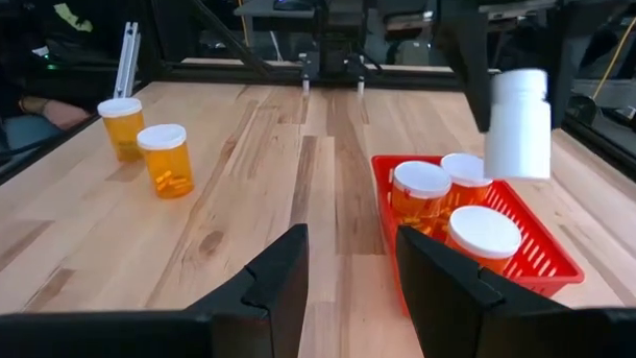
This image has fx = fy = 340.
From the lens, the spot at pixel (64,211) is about 33.4 cm away.
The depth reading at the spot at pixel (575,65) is 21.1 cm.
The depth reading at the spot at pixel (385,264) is 28.4 cm.
